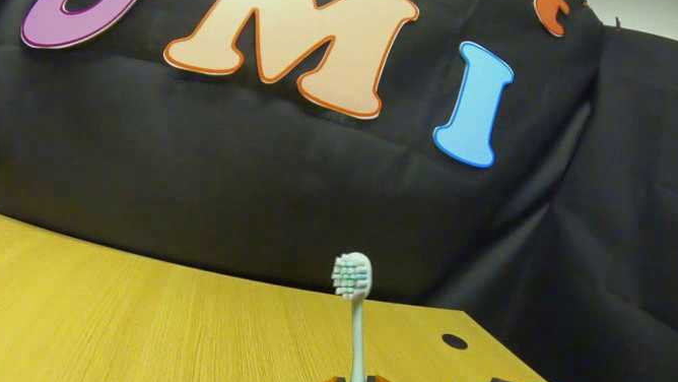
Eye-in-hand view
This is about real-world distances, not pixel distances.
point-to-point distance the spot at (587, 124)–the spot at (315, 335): 83.4 cm.
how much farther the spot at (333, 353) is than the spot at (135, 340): 10.1 cm.
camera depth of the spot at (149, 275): 39.7 cm.
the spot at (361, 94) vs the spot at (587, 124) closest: The spot at (361, 94).
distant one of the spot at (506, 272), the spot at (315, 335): The spot at (506, 272).
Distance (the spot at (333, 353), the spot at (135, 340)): 24.1 cm.
